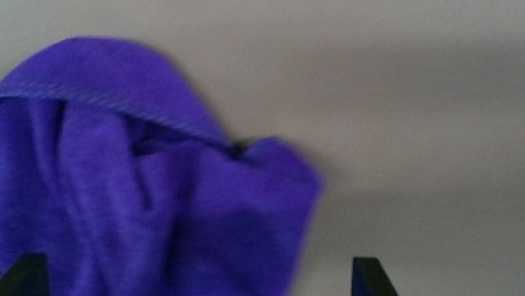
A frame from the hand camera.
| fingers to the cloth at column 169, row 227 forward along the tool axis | 0.04 m |
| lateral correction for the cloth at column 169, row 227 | left |
